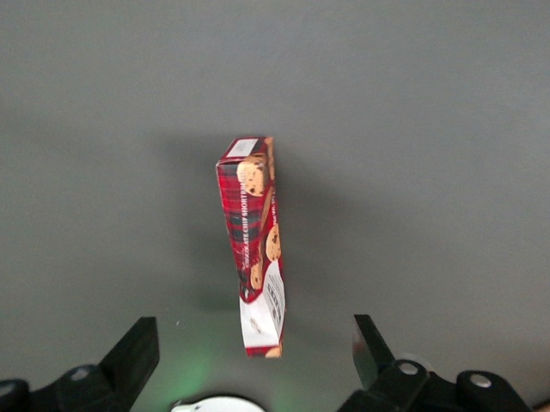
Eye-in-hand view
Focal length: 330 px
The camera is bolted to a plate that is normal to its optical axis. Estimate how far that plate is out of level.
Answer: 25°
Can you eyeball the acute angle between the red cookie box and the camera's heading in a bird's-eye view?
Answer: 6°
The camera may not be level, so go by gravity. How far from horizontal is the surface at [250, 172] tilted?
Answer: 12°
